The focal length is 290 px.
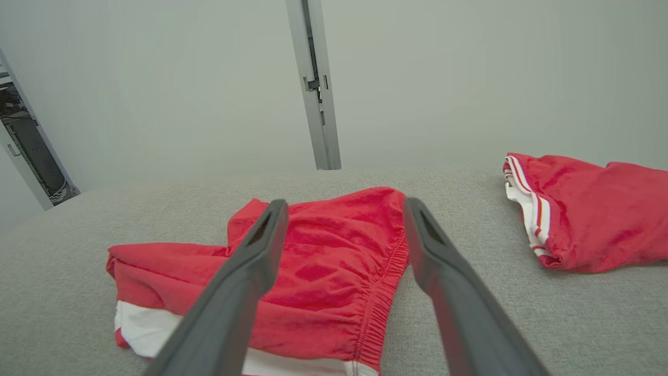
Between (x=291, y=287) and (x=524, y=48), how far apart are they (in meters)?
0.723

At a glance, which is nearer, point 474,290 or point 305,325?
point 474,290

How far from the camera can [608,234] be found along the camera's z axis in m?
0.260

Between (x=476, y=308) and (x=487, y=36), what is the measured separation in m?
0.746

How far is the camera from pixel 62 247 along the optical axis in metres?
0.411

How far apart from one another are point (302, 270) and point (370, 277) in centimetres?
6.1

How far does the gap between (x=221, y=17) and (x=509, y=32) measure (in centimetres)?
68.1

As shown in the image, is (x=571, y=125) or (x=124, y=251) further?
(x=571, y=125)

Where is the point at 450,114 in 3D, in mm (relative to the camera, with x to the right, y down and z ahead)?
(296, -187, 734)

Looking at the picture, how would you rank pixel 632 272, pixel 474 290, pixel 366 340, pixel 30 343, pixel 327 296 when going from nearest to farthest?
pixel 474 290 < pixel 366 340 < pixel 327 296 < pixel 632 272 < pixel 30 343

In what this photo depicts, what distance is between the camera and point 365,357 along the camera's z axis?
0.176m

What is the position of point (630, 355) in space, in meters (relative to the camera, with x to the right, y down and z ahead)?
(0.207, 0.117, 0.192)

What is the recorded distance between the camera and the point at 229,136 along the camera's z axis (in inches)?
34.46

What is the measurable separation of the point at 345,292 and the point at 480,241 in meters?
0.177

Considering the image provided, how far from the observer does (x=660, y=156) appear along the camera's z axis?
689 millimetres

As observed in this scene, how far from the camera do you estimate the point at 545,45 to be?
2.055 ft

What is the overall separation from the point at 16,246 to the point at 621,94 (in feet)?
4.044

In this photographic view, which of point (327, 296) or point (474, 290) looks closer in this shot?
point (474, 290)

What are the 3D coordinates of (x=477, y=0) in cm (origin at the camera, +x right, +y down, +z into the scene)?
(31.0, -40.4, 61.0)

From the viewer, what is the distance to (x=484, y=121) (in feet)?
2.384

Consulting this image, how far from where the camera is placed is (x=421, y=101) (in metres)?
0.731

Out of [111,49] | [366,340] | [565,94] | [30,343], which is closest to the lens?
[366,340]

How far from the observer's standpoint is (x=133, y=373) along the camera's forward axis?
0.236 metres
